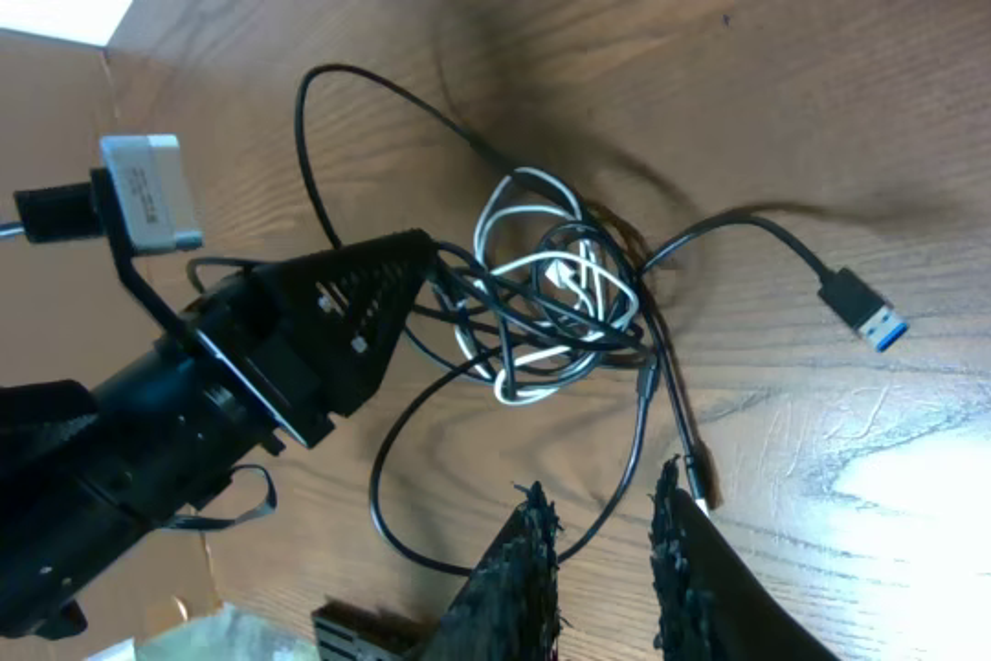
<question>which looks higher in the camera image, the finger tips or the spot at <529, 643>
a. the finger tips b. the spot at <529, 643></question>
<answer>a</answer>
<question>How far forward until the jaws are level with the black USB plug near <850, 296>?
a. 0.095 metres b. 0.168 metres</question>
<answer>b</answer>
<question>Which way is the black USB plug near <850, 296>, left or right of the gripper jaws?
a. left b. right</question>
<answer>b</answer>
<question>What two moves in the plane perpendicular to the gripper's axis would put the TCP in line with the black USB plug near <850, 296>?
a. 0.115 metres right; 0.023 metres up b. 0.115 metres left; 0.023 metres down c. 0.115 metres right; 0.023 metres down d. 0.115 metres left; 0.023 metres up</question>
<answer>c</answer>
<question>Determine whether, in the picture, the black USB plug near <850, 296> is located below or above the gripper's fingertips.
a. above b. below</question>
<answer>a</answer>
